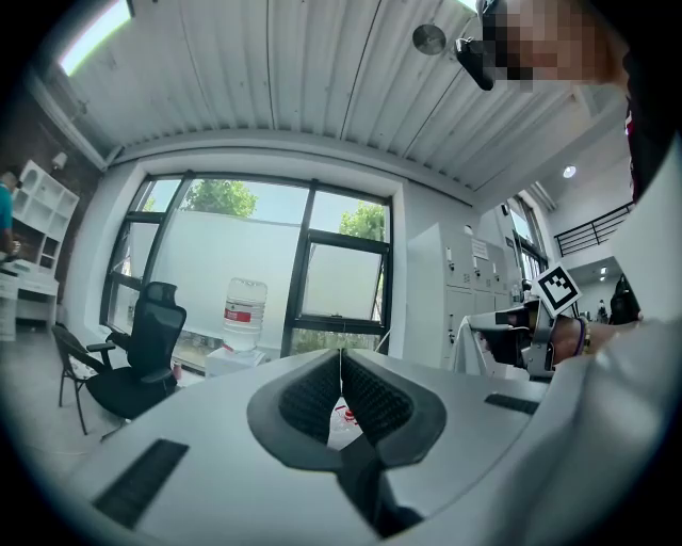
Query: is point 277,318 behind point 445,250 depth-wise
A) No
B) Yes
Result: B) Yes
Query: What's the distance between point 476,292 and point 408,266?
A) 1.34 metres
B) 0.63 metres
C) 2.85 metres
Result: B) 0.63 metres
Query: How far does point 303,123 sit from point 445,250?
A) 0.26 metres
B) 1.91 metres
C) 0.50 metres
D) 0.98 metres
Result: B) 1.91 metres
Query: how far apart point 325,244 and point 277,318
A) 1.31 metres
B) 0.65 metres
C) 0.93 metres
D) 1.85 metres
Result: C) 0.93 metres
